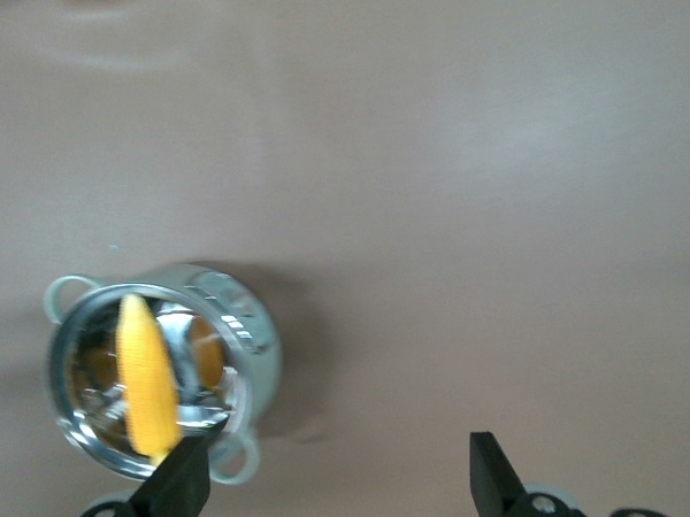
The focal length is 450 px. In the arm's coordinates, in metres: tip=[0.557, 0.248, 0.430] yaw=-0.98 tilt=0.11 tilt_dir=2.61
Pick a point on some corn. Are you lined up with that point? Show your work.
Corn: pixel (147, 373)
Going straight down, the gripper lands at: (393, 269)
Gap right in the image ≈ -0.256 m
Gap up in the image ≈ -0.092 m
Image right, in the arm's axes = (cos(yaw), sin(yaw)) = (cos(-0.98), sin(-0.98)) = (0.557, -0.830)
Image up, in the arm's axes = (-sin(yaw), cos(yaw)) = (0.830, 0.557)
Move = gap right × image right + gap up × image up = -0.256 × (0.557, -0.830) + (-0.092) × (0.830, 0.557) = (-0.219, 0.161) m
Goal = tip + move = (0.557, 0.248) + (-0.219, 0.161) = (0.338, 0.409) m
Distance to move = √((-0.219)² + 0.161²) = 0.272 m
Lined up (within 0.02 m)? 0.272 ≥ 0.02, so no
